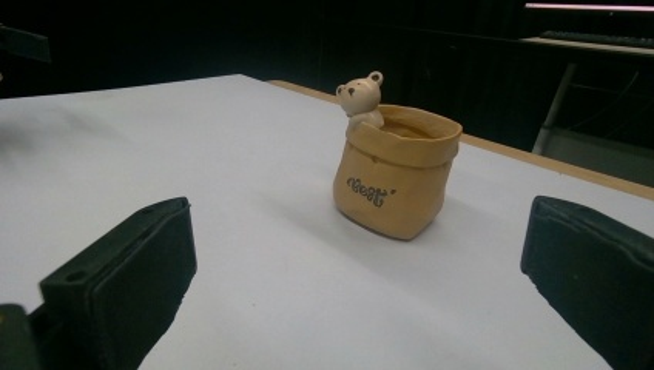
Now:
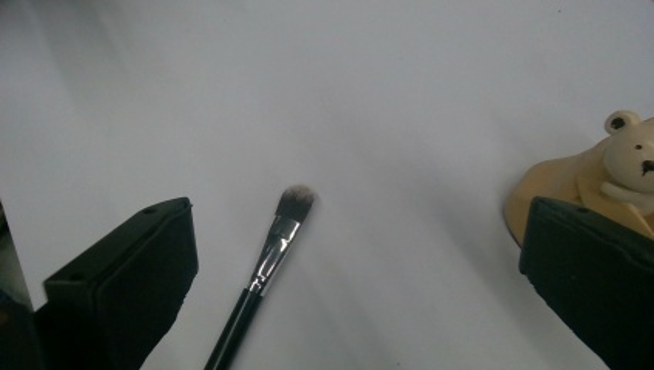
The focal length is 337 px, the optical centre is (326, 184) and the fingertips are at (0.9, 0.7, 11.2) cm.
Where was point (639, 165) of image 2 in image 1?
[348, 92]
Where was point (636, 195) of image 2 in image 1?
[360, 115]
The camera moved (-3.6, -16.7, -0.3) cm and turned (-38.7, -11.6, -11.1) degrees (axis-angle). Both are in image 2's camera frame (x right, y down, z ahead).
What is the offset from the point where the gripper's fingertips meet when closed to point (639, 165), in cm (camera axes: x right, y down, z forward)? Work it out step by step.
Match in image 1: (348, 92)
Lens distortion: small
With the camera's turn undone = (348, 92) rotated by (38.7, 11.6, 11.1) degrees = (524, -275)
Parallax in y = -275 − 165 = -440 px
Pixels from centre = -275 − 184 = -459 px
Depth = (focal length × move down − pixels from centre × move ahead) / parallax = (337 × (-16.7) − (-459) × (-0.3)) / (-440) = (-5627.9 − 137.7) / (-440) = -5765.6 / (-440) = 13.1 cm
Right of the camera = (x − centre x) × depth / focal length = (639 − 326) × 13.1 / 337 = 12.2 cm
Down from the camera = (y − centre y) × depth / focal length = (165 − 184) × 13.1 / 337 = -0.7 cm
Offset = (right, down, depth) − fingertips = (12.2, -0.7, 13.1) − (0.9, 0.7, 11.2) = (11.3, -1.4, 1.9) cm
Between the fingers? no
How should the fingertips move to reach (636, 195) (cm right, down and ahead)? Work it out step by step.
Match in image 1: (360, 115)
Lens distortion: small
With the camera's turn undone = (360, 115) rotated by (38.7, 11.6, 11.1) degrees = (526, -213)
Parallax in y = -213 − 195 = -408 px
Pixels from centre = -213 − 184 = -397 px
Depth = (focal length × move down − pixels from centre × move ahead) / parallax = (337 × (-16.7) − (-397) × (-0.3)) / (-408) = (-5627.9 − 119.1) / (-408) = -5747 / (-408) = 14.1 cm
Right of the camera = (x − centre x) × depth / focal length = (636 − 326) × 14.1 / 337 = 13.0 cm
Down from the camera = (y − centre y) × depth / focal length = (195 − 184) × 14.1 / 337 = 0.5 cm
Offset = (right, down, depth) − fingertips = (13.0, 0.5, 14.1) − (0.9, 0.7, 11.2) = (12.1, -0.2, 2.9) cm
Between the fingers? no
